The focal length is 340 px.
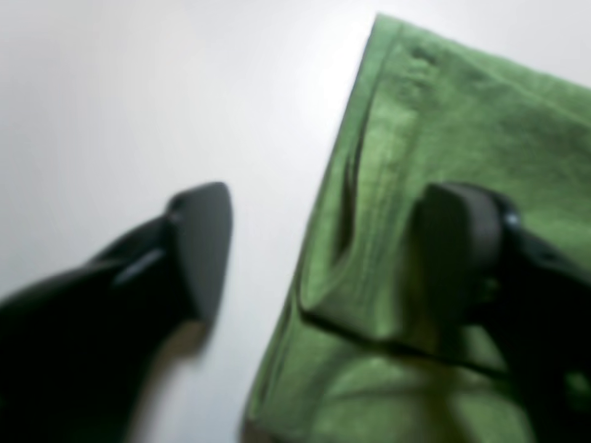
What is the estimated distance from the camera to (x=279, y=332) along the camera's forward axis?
105mm

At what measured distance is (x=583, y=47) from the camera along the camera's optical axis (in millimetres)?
128

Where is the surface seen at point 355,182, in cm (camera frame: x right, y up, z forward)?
(1.9, 1.3, 10.6)

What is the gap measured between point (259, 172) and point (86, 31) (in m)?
0.08

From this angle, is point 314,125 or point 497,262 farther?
point 314,125

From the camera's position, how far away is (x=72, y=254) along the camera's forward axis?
0.12 metres

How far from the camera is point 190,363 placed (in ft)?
0.36

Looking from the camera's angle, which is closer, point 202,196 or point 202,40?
point 202,196

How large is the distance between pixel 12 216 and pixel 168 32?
8.3 centimetres

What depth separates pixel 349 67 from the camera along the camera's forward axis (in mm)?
125

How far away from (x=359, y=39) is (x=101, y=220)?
113mm

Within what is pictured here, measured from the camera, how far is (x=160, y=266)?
7.6 centimetres

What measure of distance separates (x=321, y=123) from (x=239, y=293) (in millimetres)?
66

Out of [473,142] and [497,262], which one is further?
[473,142]

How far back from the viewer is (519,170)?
109mm

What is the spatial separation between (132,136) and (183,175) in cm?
2.3

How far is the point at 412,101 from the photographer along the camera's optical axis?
11.0 cm

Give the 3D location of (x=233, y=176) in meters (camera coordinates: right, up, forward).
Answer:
(-0.021, 0.016, 0.120)

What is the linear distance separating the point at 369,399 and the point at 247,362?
4.0 centimetres

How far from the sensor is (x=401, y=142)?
0.11 metres

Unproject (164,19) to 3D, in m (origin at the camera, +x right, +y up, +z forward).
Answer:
(-0.048, 0.075, 0.130)
